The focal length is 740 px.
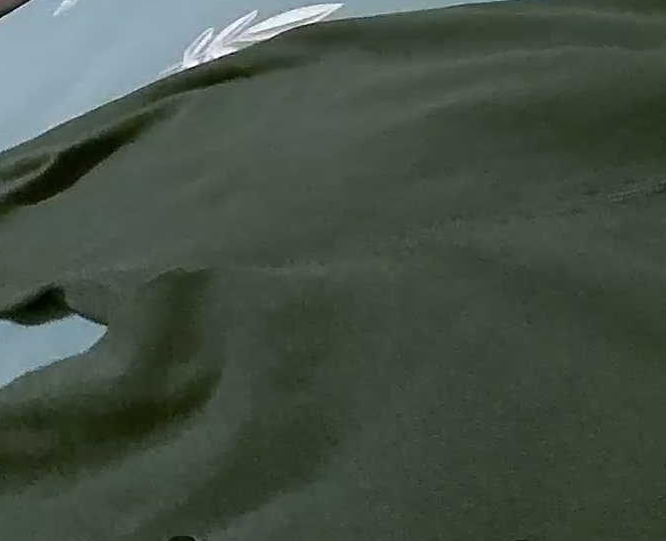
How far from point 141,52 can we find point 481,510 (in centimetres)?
44.6

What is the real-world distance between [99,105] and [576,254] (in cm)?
36.2

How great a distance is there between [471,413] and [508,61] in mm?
157

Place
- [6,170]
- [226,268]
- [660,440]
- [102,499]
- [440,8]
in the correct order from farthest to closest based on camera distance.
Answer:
[6,170] > [440,8] > [226,268] > [102,499] > [660,440]

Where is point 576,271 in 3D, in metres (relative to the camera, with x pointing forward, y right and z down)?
(0.197, 0.066, -0.001)

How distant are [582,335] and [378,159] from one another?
0.385ft

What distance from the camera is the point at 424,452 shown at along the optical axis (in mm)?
178

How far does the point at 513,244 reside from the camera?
215 millimetres

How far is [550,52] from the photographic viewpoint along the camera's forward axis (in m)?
0.269

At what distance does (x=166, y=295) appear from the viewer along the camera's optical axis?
24.1 centimetres

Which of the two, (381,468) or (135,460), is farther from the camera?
(135,460)

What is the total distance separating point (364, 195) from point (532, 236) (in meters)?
0.069

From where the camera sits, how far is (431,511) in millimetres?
165

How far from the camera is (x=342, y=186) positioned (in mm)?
271

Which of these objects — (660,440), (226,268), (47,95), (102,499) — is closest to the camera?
(660,440)

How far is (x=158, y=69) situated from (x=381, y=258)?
30.1cm

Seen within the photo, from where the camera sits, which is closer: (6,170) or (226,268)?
(226,268)

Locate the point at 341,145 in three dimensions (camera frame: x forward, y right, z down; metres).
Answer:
(0.292, 0.003, -0.049)

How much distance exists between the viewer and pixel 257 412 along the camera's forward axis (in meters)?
0.207

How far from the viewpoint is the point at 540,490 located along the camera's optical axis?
0.519 feet

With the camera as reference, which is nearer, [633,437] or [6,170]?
[633,437]

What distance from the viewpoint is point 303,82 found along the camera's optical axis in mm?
353

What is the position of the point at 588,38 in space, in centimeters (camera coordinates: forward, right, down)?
(28.2, 10.2, -9.7)
